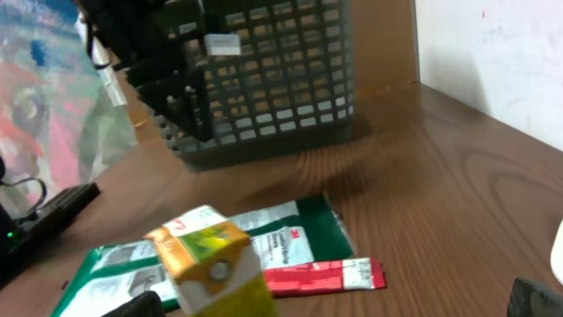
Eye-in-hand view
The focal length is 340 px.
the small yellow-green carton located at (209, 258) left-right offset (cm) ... left by 5.1
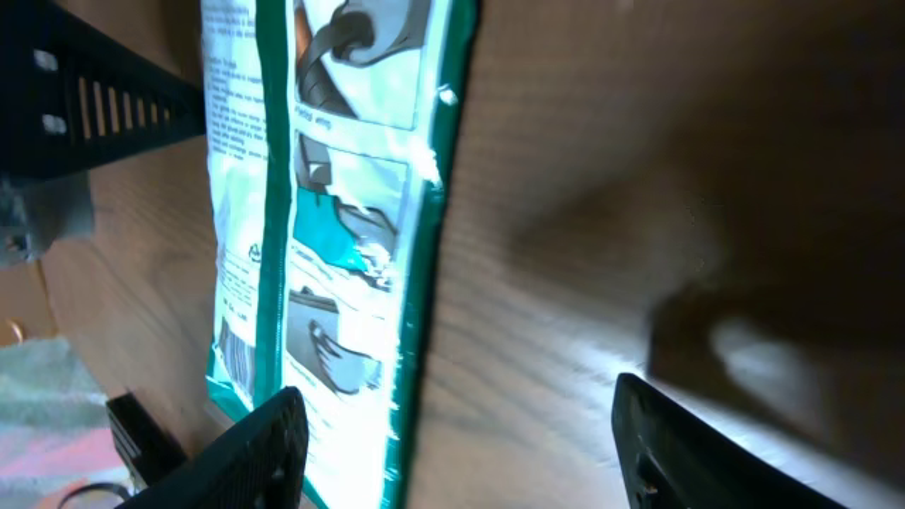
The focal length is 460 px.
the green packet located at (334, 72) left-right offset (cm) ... left by 3.5
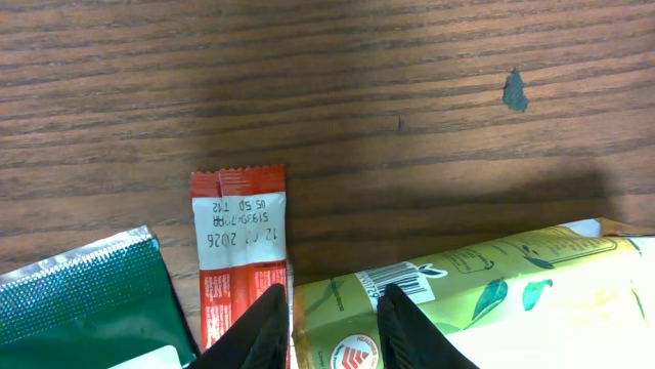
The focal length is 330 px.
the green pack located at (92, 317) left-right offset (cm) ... left by 8.4
